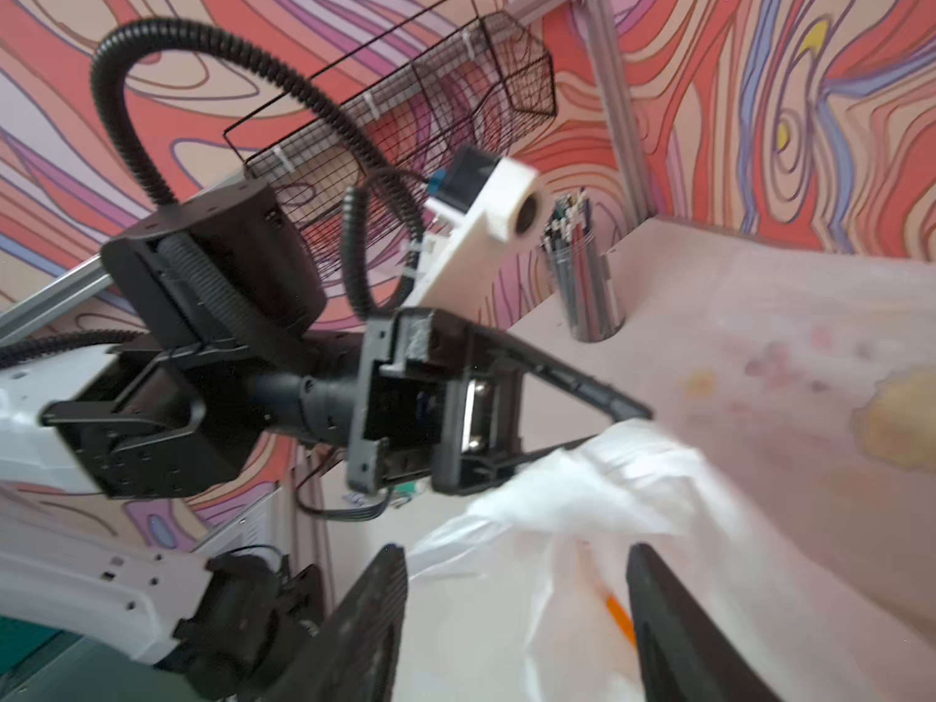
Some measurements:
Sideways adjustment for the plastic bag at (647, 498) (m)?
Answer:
I'd say 0.040 metres right.
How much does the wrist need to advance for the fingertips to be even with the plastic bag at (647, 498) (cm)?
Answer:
About 3.0 centimetres, forward only.
